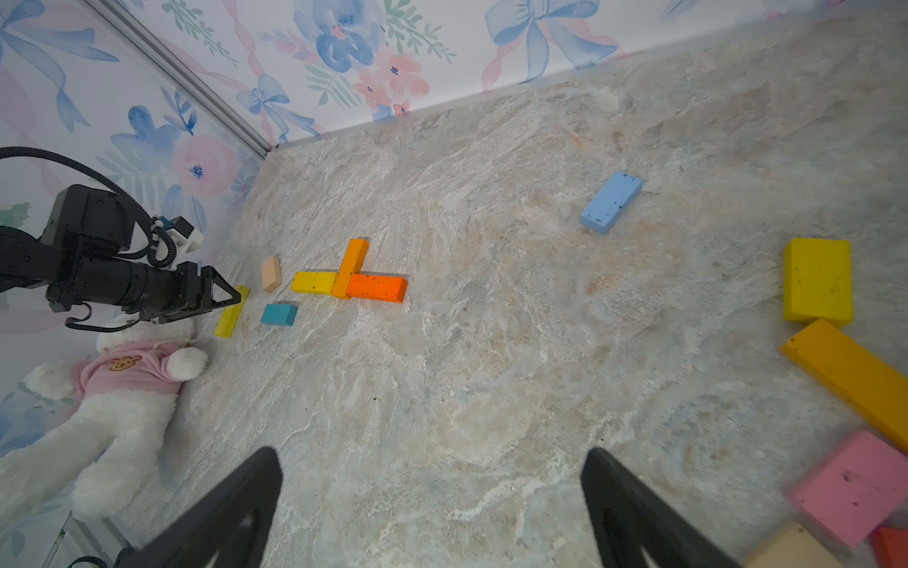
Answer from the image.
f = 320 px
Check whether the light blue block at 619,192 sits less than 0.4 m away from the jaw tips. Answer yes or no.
yes
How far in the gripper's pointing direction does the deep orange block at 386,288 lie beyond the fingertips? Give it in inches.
12.2 in
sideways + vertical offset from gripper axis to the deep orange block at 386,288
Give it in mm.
left 67 mm and down 105 mm
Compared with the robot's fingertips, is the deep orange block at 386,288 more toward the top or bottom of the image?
top
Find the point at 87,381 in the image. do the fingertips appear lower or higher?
lower
